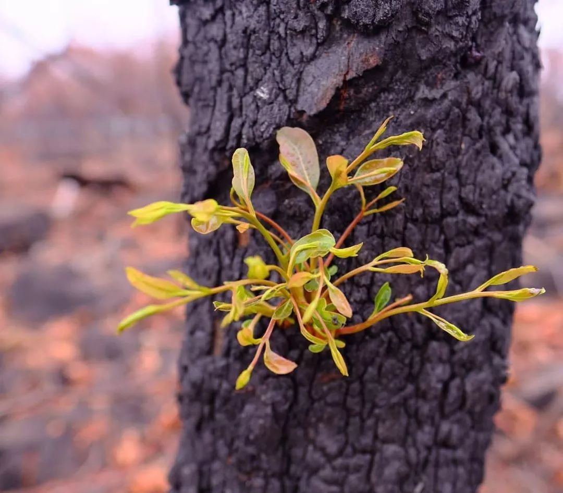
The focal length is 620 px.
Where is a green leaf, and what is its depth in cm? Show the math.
Location: (300, 158)
Edges: (287, 126), (315, 200)
Span in the image = sqrt((315 - 287)**2 + (200 - 126)**2) = 79 px
Real span ~ 3.6 cm
Depth = focal length * real span / span in the image = 620 * 3.6 / 79 = 28.3 cm
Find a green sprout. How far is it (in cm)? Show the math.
Location: (308, 256)
Edges: (129, 270), (534, 267)
Span in the image = sqrt((534 - 129)**2 + (270 - 267)**2) = 405 px
Real span ~ 16.9 cm
Depth = focal length * real span / span in the image = 620 * 16.9 / 405 = 25.9 cm
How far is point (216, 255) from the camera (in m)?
0.348
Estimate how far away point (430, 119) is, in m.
0.298
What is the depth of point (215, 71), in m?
0.324
